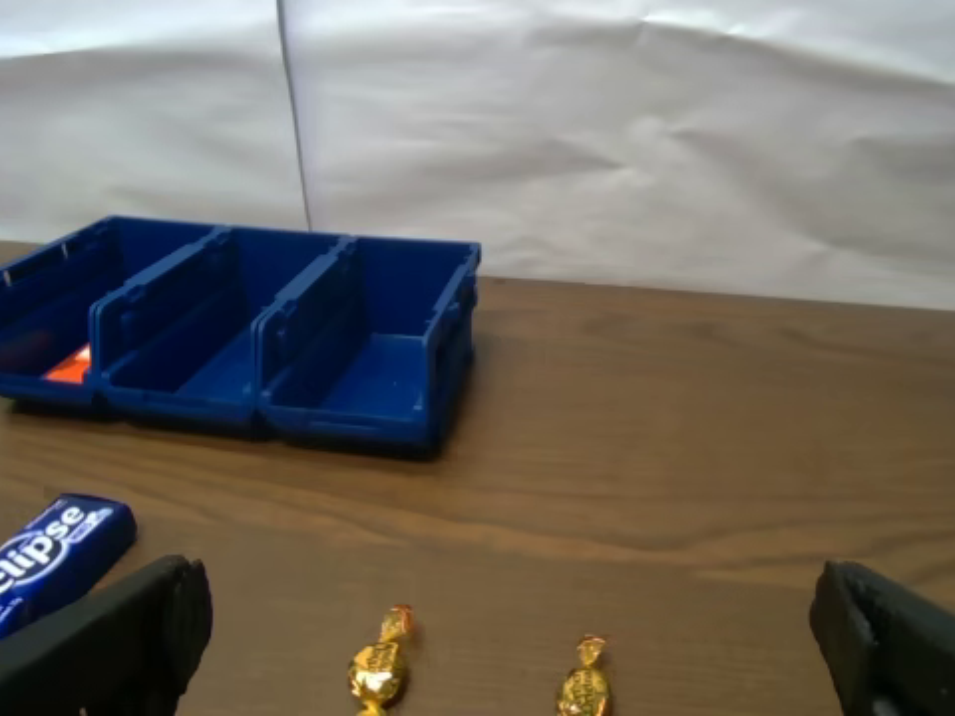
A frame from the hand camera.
Prompt: Relative move from jaws to the gold candies? A rough figure will do.
Response: Relative to the gripper's fingertips, the gold candies are positioned 56 mm left, 155 mm down and 98 mm forward.

